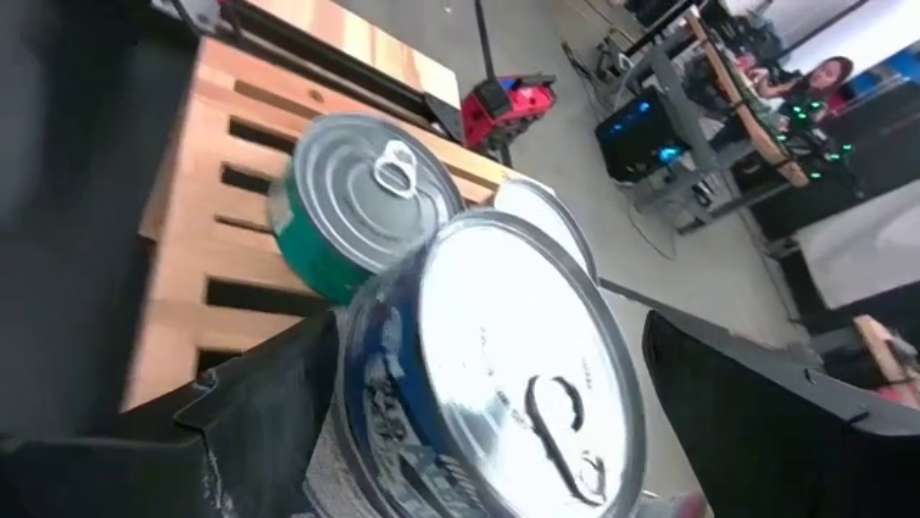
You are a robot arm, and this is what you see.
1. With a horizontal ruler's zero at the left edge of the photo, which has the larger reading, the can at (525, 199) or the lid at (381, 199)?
the can
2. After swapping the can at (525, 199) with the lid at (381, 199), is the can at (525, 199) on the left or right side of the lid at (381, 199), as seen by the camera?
left
